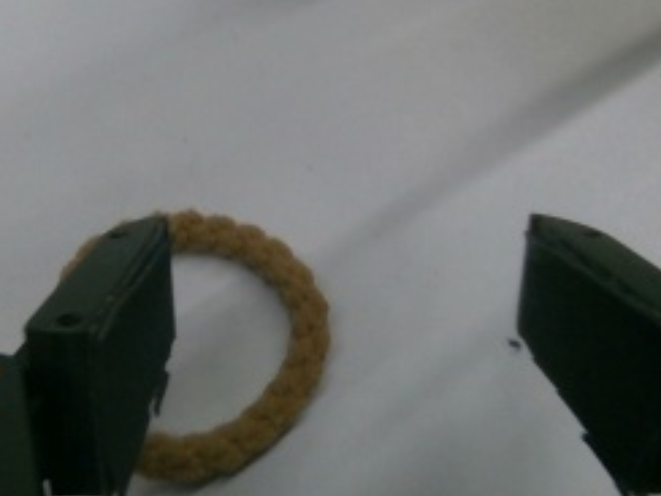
Would you say the surface at [302, 494] is behind the surface at [529, 28], depth-wise, from the camera's view? Write 1 for yes and 0 for no.
0
How far into the scene is the surface at [643, 285], counting from the camera? No need to be exact. Say it as you would aloud.
eight centimetres
Which lies at a shorter distance from the camera: the surface at [261, 172] or the surface at [475, 25]?
the surface at [261, 172]
What's the z-distance of the surface at [250, 250] from the camera? No need to be exact. Say it as you would aloud.
thirteen centimetres
What's the distance from my viewpoint to the surface at [250, 318]? No need to be exact. Say it as you would aloud.
thirteen centimetres
